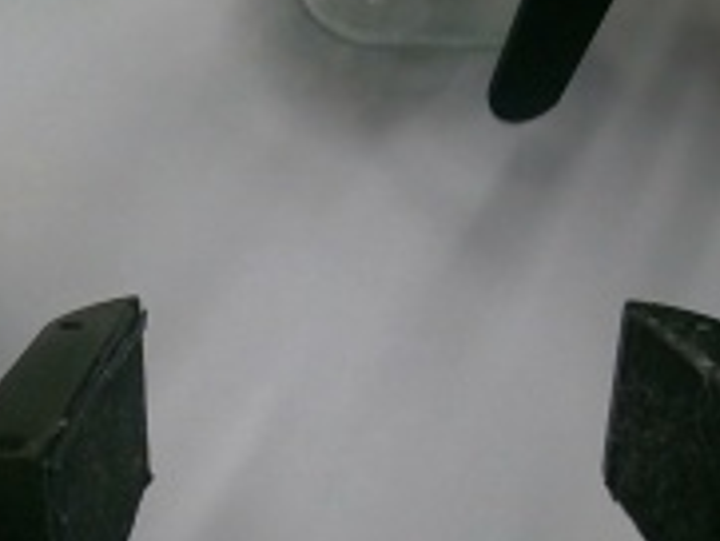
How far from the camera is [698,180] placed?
255 millimetres

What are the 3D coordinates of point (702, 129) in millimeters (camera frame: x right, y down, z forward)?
(99, -41, 265)

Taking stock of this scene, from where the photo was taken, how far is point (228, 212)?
8.02 inches

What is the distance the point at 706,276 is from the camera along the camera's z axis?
0.783ft

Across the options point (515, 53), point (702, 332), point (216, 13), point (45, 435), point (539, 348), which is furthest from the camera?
point (216, 13)

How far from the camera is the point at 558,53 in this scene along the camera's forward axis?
19.2 centimetres

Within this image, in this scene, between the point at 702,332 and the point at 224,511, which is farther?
the point at 224,511

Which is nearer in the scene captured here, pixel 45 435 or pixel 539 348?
pixel 45 435

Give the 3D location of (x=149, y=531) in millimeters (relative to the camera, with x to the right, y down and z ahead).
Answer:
(-41, 51, 163)

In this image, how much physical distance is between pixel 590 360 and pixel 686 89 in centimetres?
10.3

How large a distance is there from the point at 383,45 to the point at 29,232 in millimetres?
109

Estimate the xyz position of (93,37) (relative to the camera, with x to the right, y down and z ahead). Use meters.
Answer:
(-0.067, -0.058, 0.216)

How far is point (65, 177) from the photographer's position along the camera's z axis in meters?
0.20

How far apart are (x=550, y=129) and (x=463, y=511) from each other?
0.372ft

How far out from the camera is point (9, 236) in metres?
0.18

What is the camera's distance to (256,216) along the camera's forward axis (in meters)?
0.21

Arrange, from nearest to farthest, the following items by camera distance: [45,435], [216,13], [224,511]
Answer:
[45,435] < [224,511] < [216,13]

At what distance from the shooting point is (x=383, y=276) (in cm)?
20.8

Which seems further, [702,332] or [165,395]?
[165,395]

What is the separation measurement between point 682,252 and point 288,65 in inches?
4.58

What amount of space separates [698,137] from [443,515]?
144 mm

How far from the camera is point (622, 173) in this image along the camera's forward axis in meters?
0.25

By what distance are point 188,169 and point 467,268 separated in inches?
2.82
